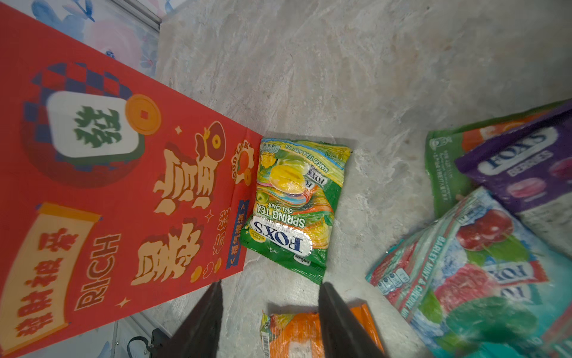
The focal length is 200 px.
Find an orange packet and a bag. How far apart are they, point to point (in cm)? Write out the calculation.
Orange packet: pixel (290, 333), depth ~ 25.0 cm
Bag: pixel (287, 231), depth ~ 26.5 cm
Difference across the image ~ 11.5 cm
Depth difference = 26.5 - 25.0 = 1.5 cm
Straight-line distance = sqrt(difference across the image**2 + depth difference**2) = sqrt(11.5**2 + 1.5**2) = 11.6 cm
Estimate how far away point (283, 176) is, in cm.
26.4
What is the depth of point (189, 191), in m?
0.211
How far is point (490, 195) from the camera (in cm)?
16.0
